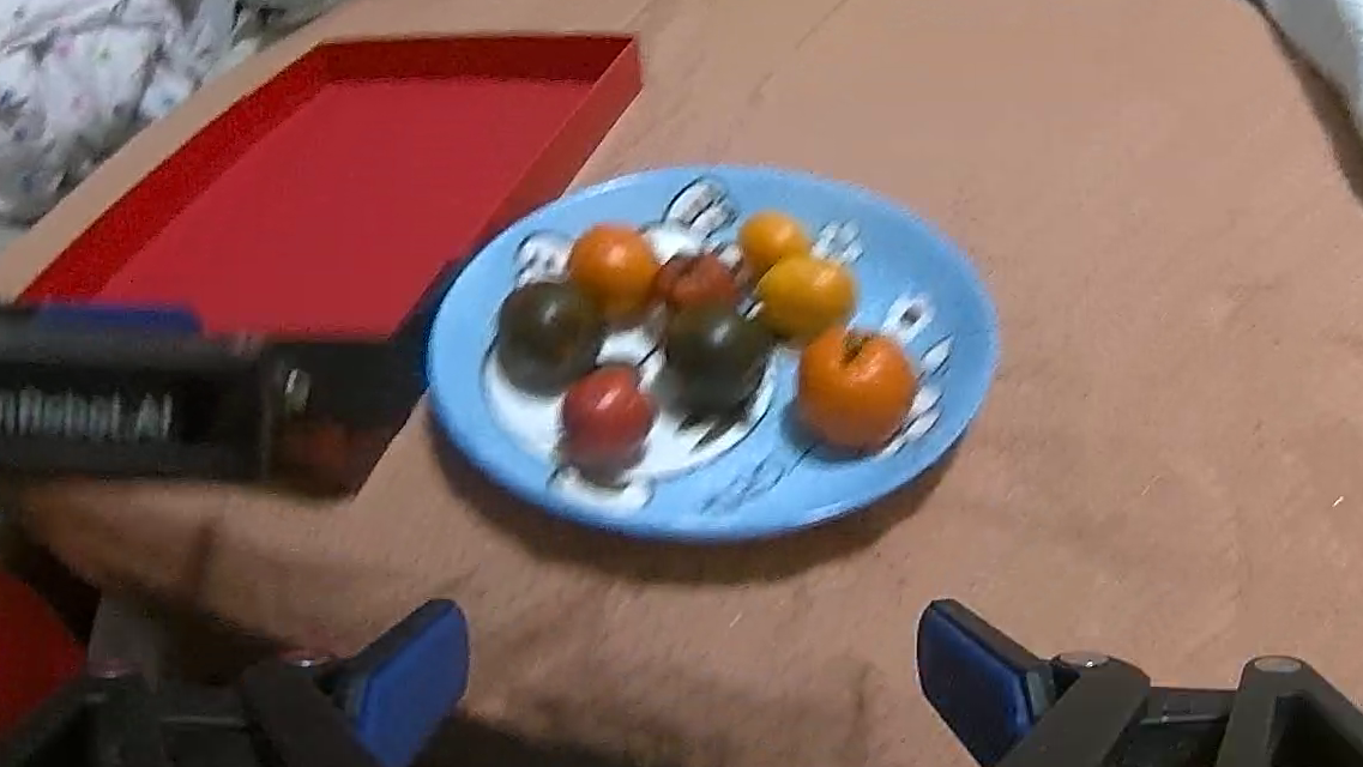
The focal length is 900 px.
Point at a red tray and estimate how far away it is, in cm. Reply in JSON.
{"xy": [377, 161], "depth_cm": 47.0}
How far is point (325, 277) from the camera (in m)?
0.392
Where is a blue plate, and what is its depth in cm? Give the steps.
Pixel: (749, 475)
Opposite edges: (429, 354), (997, 354)
Size in pixels = 997 - 429 = 568 px
Physical size ≈ 19.7 cm
Depth = focal length * physical size / size in pixels = 900 * 19.7 / 568 = 31.2 cm
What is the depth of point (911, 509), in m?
0.270
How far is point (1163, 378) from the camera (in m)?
0.299
